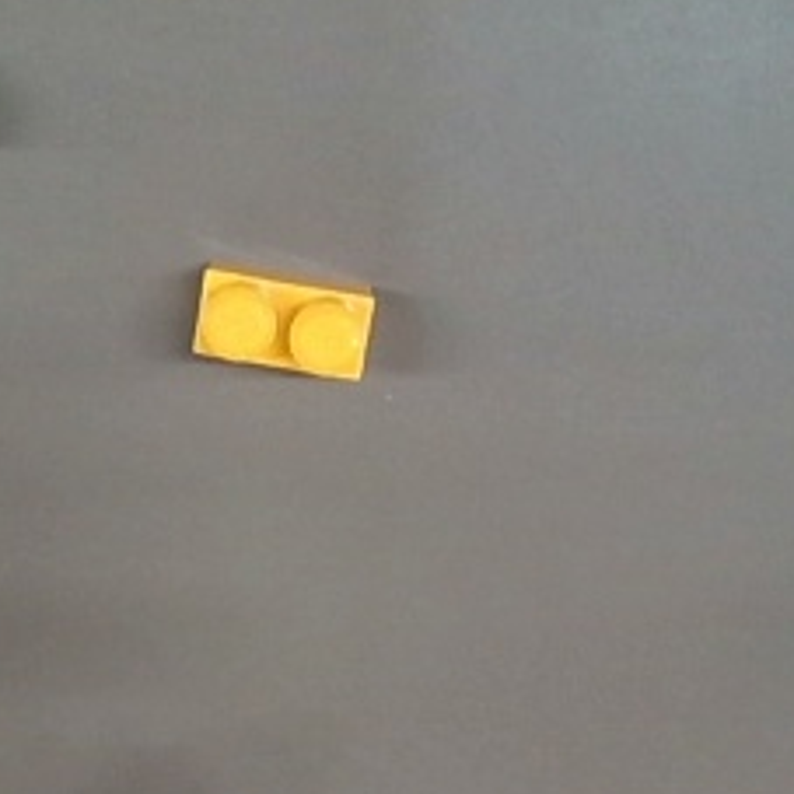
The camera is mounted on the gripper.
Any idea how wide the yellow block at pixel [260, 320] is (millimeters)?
about 31 mm
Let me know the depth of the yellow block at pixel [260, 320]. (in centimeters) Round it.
about 49 cm
